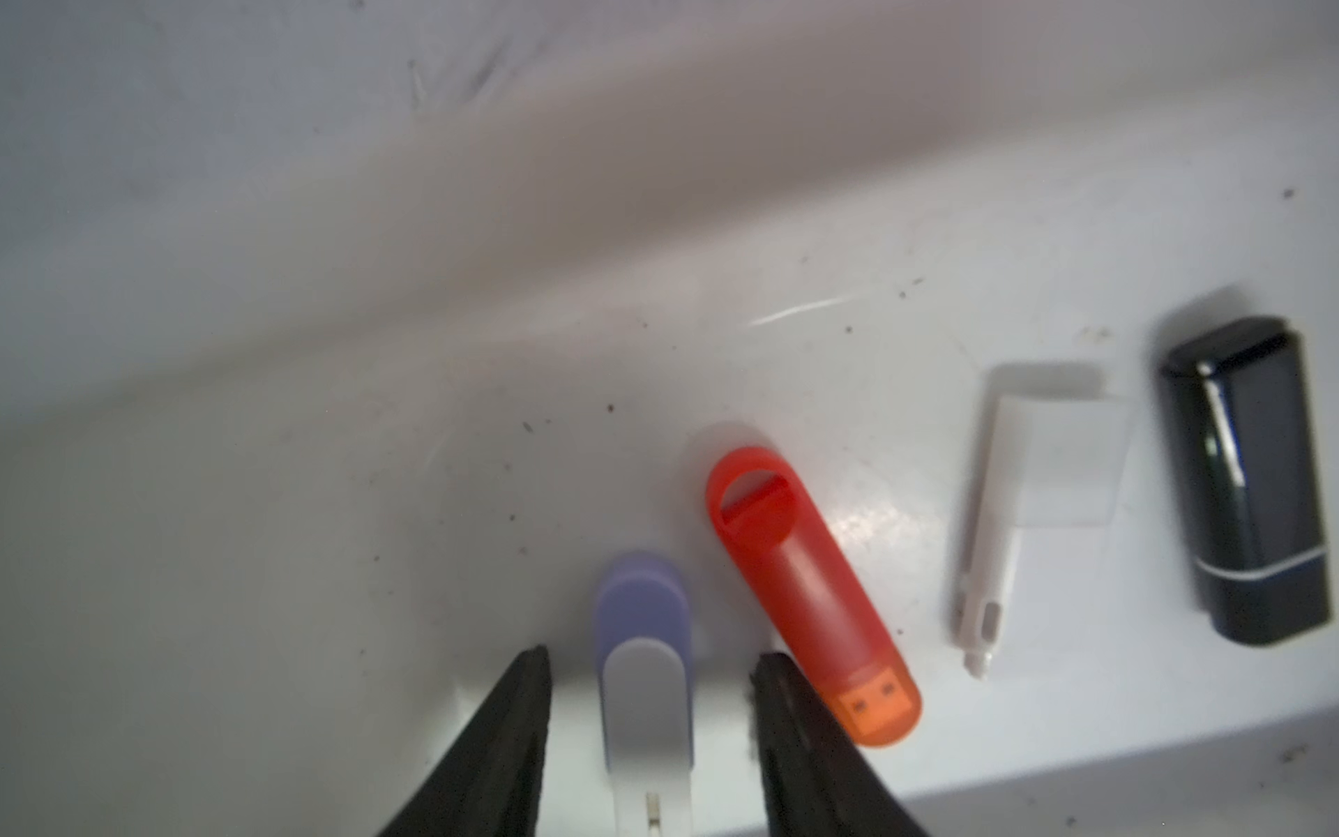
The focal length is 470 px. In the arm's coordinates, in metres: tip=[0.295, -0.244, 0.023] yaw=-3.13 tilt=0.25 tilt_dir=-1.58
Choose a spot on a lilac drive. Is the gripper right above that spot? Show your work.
Lilac drive: pixel (644, 710)
Spot straight below the gripper: (662, 678)
Error right in the picture ~ -0.003 m
Error up in the picture ~ 0.005 m (measured parallel to the ground, though from here the point appears below the landing spot)
Picture right, in the arm's axes = (cos(yaw), sin(yaw)) = (cos(-3.13), sin(-3.13)) = (-1.000, -0.012)
Picture up, in the arm's axes = (-sin(yaw), cos(yaw)) = (0.012, -1.000)
Move = error right * picture right + error up * picture up = -0.003 * (-1.000, -0.012) + 0.005 * (0.012, -1.000) = (0.003, -0.005) m
Goal = tip + move = (0.295, -0.244) + (0.003, -0.005) = (0.298, -0.249) m
Distance to move = sqrt(0.003**2 + (-0.005)**2) = 0.006 m
Lined up (within 0.02 m)? 0.006 < 0.02, so yes
